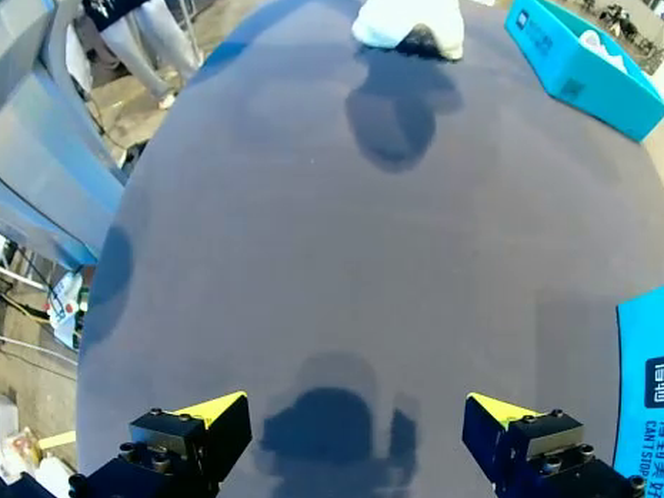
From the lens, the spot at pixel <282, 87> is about 39.1 centimetres away.
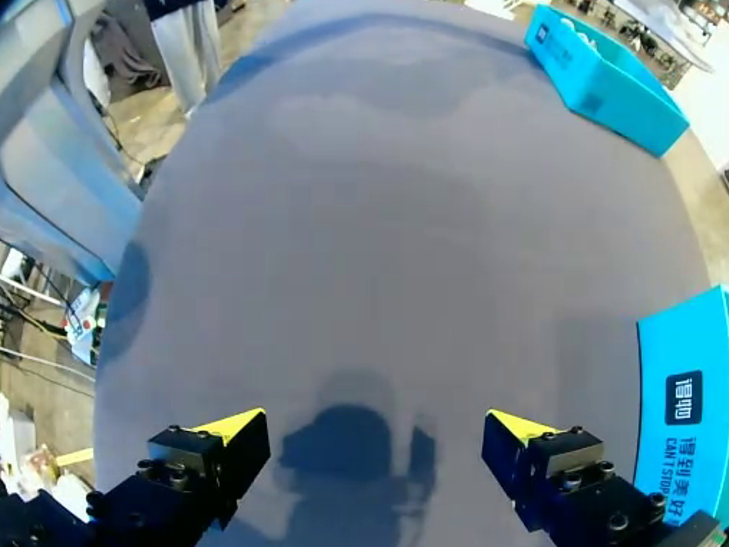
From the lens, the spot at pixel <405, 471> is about 21.0 centimetres away.
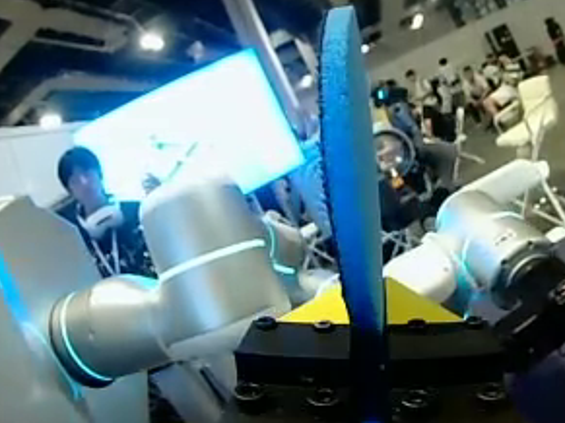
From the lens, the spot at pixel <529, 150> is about 269.3 centimetres away.
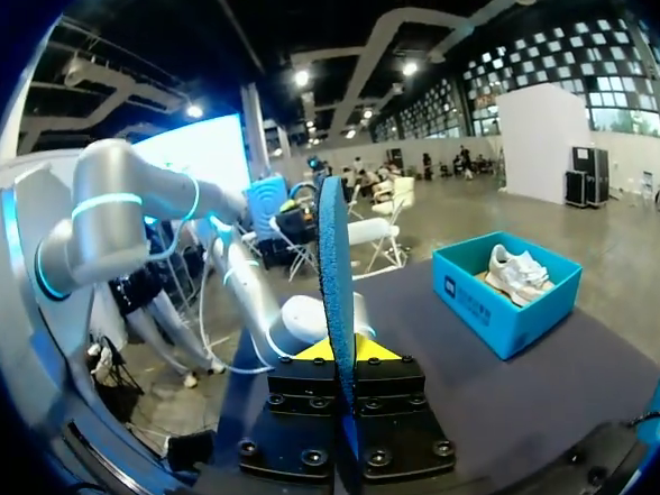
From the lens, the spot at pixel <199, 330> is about 205.5 centimetres away.
